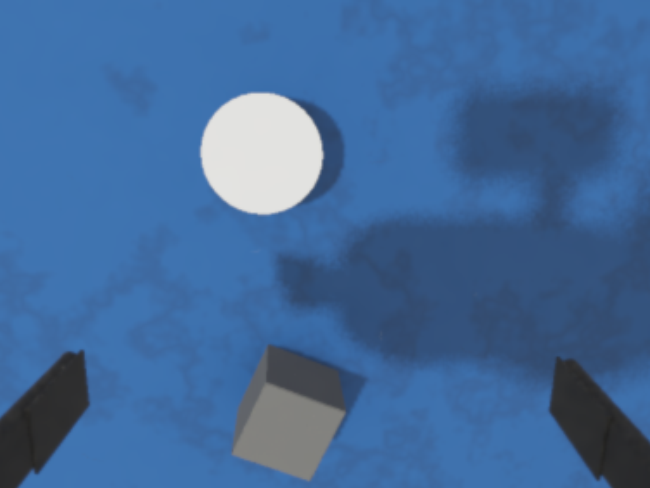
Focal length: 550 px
Operator: So how far is the surface at (x=261, y=182) from the cube at (x=289, y=414)?
a) 17.7 centimeters b) 9.0 centimeters
Robot: b) 9.0 centimeters
Operator: distance from camera to the surface at (x=261, y=182)?
a) 8.6 centimeters b) 19.5 centimeters c) 29.5 centimeters d) 12.9 centimeters
Robot: b) 19.5 centimeters
Operator: Estimate the true distance between the surface at (x=498, y=312) and the cap at (x=261, y=153).
a) 7.4 centimeters b) 13.0 centimeters
Robot: b) 13.0 centimeters
Operator: In terms of distance to the camera, which is greater: the cap at (x=261, y=153) or the surface at (x=541, y=139)?
a) the surface at (x=541, y=139) b) the cap at (x=261, y=153)
Robot: a) the surface at (x=541, y=139)
Operator: The surface at (x=616, y=359) from the surface at (x=559, y=231), distance?
a) 7.2 centimeters b) 12.7 centimeters c) 4.1 centimeters
Robot: a) 7.2 centimeters
Operator: Estimate how far from the lens the cube at (x=289, y=414) is.
a) 21.3 centimeters b) 35.8 centimeters c) 60.2 centimeters
Robot: a) 21.3 centimeters
